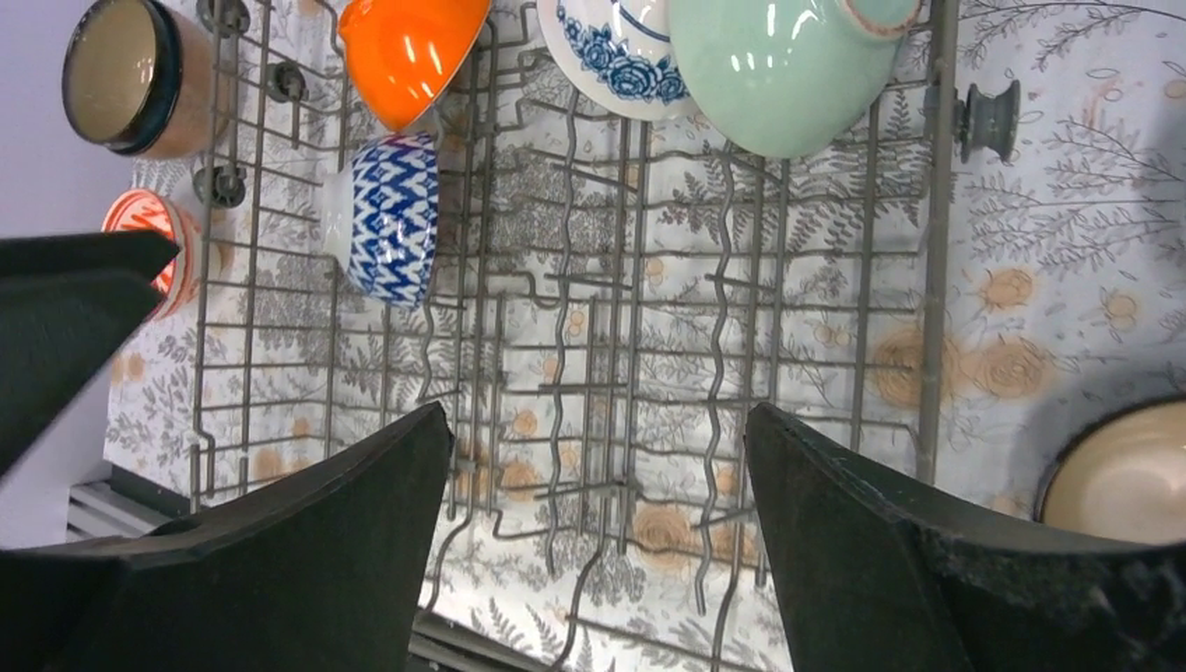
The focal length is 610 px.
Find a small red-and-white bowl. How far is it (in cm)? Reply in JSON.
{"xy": [141, 210], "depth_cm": 52.0}
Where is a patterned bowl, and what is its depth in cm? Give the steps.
Position in the image: (381, 195)
Edge pixels: (379, 140), (379, 300)
Size in pixels = 300 - 140 = 160 px
True size ≈ 9.4 cm
Depth = focal length × true size / size in pixels = 610 × 9.4 / 160 = 35.8 cm
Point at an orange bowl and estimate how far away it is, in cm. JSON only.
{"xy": [409, 41], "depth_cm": 35.0}
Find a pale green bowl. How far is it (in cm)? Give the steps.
Position in the image: (783, 62)
Edge pixels: (684, 79), (888, 79)
Size in pixels = 888 - 684 = 204 px
True size ≈ 8.8 cm
Depth = focal length × true size / size in pixels = 610 × 8.8 / 204 = 26.3 cm
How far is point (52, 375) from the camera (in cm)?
15.3
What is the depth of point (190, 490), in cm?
54.5
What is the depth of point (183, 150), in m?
0.51
